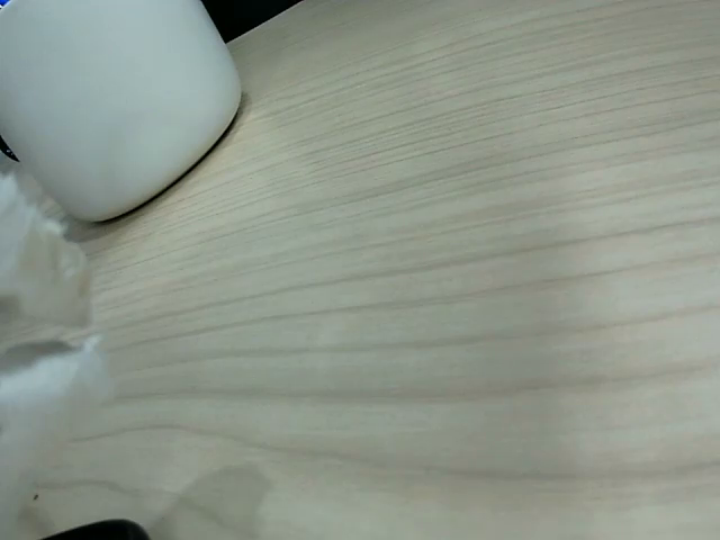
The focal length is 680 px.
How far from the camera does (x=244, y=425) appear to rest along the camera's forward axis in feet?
0.348

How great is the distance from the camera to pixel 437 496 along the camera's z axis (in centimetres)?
8.0

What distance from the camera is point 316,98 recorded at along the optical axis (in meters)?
0.195

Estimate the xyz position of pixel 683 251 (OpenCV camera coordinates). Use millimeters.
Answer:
(43, -5, 89)

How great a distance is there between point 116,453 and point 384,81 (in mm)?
123

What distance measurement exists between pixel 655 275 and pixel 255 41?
0.256 metres

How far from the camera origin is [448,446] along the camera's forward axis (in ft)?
0.280

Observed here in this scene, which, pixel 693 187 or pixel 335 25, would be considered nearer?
pixel 693 187

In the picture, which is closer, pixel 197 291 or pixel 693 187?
pixel 693 187

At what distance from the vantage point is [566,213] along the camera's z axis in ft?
0.351

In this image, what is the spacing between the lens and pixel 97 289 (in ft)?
0.574

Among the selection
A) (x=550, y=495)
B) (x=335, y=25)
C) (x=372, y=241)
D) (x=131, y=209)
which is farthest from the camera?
(x=335, y=25)

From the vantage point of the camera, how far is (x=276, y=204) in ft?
0.515

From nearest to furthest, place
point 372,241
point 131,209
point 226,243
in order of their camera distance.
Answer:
point 372,241
point 226,243
point 131,209

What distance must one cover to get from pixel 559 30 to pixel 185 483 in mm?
139

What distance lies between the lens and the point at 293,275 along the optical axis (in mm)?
131

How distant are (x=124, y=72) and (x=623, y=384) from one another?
0.155m

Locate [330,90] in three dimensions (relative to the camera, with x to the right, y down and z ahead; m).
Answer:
(-0.018, -0.059, 0.196)

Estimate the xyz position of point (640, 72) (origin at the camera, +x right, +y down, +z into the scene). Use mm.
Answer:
(54, -46, 128)

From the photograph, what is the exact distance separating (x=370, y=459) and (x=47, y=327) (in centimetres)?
13.2

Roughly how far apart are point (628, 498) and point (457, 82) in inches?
4.71

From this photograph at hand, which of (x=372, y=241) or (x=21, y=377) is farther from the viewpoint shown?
(x=21, y=377)

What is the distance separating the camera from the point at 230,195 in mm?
173
